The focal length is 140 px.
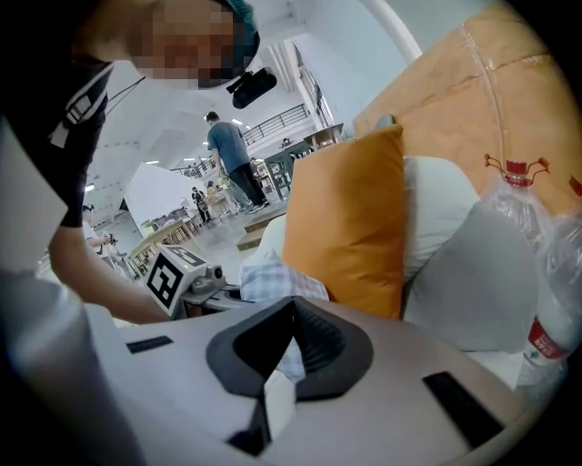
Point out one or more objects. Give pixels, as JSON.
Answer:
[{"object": "plastic bottle", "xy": [543, 264]}, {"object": "red label", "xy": [546, 342]}]

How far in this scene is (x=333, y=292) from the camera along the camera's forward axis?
0.283m

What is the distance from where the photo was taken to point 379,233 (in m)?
0.254

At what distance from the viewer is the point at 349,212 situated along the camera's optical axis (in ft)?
0.897

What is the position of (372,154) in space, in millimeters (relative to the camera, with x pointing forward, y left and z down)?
(253, -176, -168)

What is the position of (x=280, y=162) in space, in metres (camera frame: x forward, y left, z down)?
(2.327, 0.202, -1.234)

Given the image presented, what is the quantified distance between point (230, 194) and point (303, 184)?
3.115 meters

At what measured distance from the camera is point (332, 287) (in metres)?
0.286

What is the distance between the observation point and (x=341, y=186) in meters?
0.284

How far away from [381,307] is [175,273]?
38.6 cm

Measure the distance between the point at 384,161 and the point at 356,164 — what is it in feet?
0.212

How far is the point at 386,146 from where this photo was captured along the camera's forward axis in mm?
246

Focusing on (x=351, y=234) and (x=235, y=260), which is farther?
(x=235, y=260)

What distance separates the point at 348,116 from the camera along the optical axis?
1.605 metres

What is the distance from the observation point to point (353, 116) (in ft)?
4.766

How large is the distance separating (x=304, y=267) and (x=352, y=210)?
7.35 inches

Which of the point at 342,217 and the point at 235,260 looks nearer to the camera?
the point at 342,217
